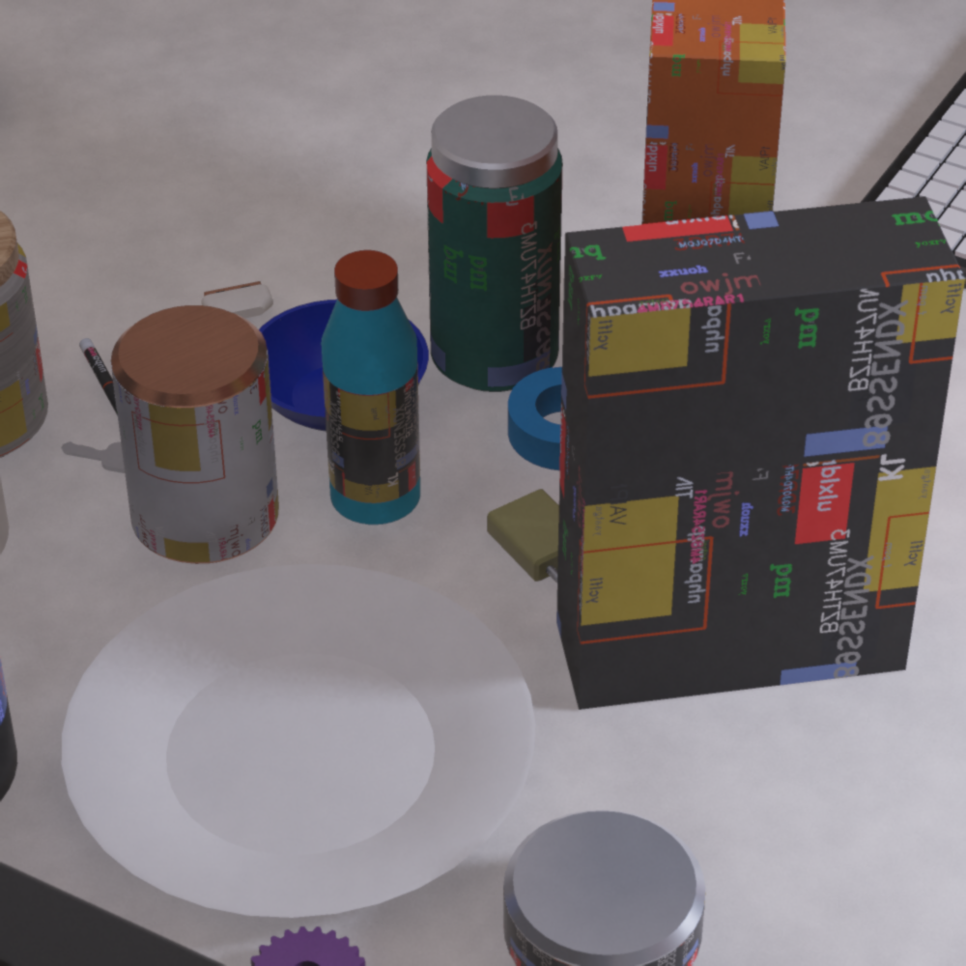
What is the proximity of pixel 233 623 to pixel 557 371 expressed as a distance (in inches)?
9.30

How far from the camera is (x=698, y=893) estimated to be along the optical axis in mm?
1114

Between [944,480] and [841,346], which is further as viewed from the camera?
[944,480]

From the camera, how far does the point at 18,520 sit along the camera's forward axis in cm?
133.2

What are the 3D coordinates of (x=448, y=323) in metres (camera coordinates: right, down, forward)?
(-0.018, -0.083, 1.377)

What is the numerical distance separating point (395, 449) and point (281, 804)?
20.0 centimetres

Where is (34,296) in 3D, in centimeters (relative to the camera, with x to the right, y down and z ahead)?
(-24.7, -10.3, 146.5)

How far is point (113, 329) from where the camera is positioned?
4.734 ft

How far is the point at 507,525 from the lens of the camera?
1.306m

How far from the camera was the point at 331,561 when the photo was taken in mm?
1310

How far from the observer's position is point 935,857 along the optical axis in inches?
46.10

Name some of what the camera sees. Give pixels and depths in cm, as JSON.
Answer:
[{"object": "key", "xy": [104, 455], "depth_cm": 136.3}]

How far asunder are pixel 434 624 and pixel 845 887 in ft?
0.764

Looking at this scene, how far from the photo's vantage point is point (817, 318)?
1.097 metres

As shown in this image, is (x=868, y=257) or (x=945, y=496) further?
(x=945, y=496)

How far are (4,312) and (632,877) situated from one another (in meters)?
0.432

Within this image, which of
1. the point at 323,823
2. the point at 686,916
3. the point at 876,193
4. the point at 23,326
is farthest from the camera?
the point at 876,193

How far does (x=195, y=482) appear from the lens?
1.267 m
